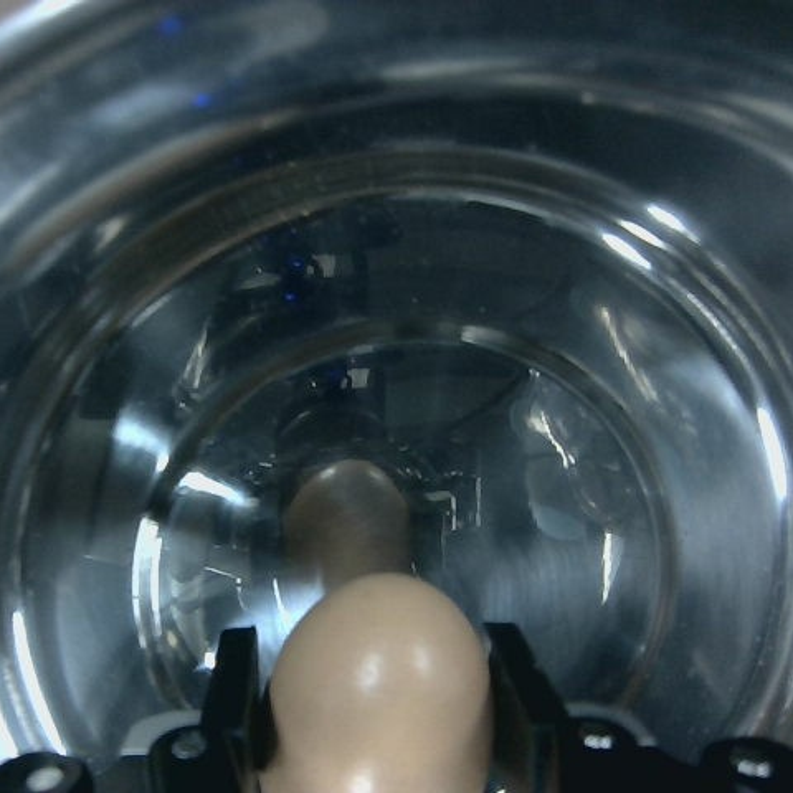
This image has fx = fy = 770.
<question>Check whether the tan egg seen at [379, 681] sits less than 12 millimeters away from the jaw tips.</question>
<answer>No</answer>
